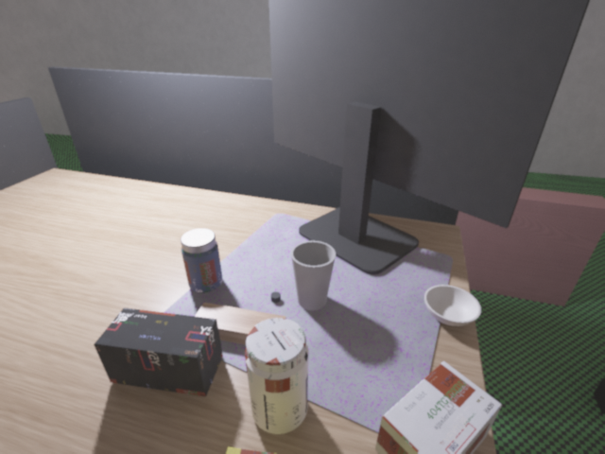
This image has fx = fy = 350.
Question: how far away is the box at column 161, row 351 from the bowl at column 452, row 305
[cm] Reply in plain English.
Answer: Just about 44.7 centimetres.

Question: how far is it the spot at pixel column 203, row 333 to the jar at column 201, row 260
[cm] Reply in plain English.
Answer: About 15.9 centimetres apart.

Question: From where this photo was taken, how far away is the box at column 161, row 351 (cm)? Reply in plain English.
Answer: The depth is 41.6 centimetres.

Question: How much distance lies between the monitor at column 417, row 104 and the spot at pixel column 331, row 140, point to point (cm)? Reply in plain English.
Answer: Around 20.3 centimetres, point to point.

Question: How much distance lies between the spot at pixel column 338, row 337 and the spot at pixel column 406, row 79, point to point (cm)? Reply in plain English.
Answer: Approximately 41.0 centimetres.

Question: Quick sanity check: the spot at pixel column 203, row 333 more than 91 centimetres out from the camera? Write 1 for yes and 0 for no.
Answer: 0

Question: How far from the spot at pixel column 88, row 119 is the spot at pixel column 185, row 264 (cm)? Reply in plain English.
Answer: Just about 81.3 centimetres.

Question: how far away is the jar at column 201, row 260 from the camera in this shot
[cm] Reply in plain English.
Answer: 57.2 centimetres from the camera.

